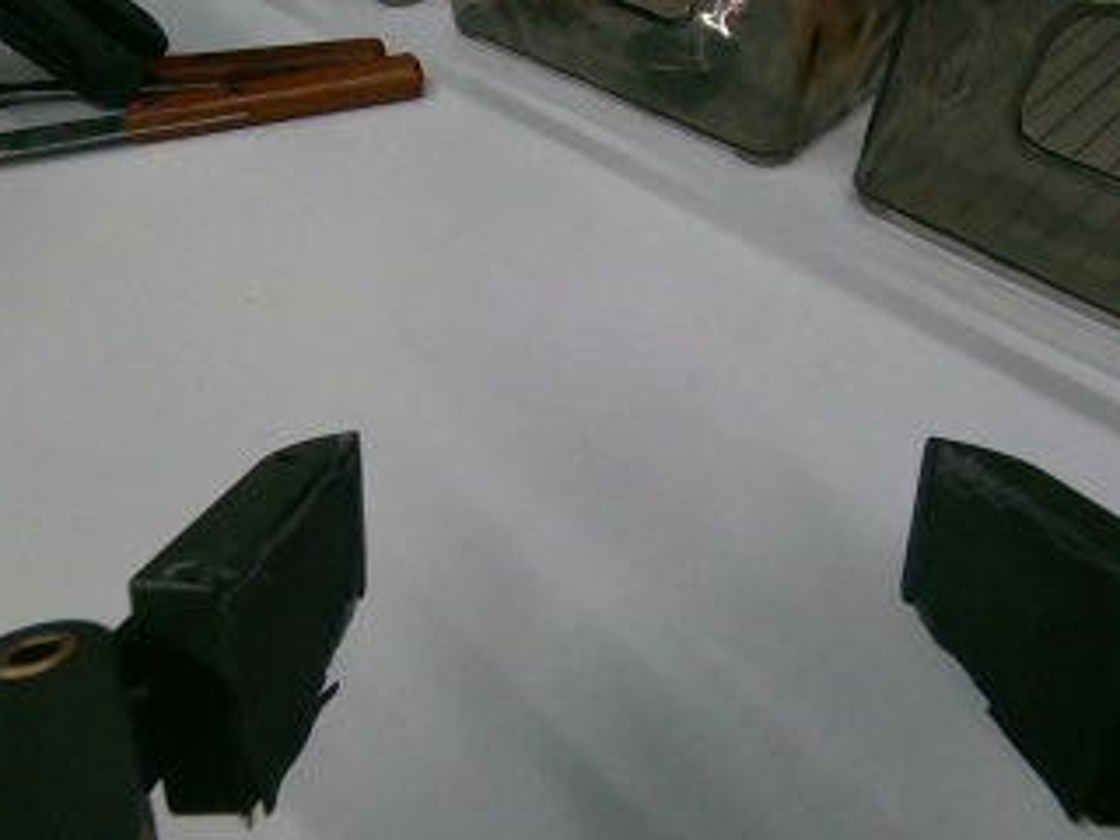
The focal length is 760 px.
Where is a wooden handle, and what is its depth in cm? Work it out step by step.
Pixel: (176, 113)
Edges: (123, 123), (420, 74)
Span in pixels = √((420 - 123)² + (123 - 74)²) = 301 px
True span ≈ 9.7 cm
Distance from the camera = focal length × true span / span in pixels = 760 × 9.7 / 301 = 24.5 cm
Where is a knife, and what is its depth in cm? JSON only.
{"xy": [383, 78], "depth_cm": 25.1}
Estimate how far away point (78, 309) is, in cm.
20.1
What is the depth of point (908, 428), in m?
0.161
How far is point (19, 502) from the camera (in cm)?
16.3
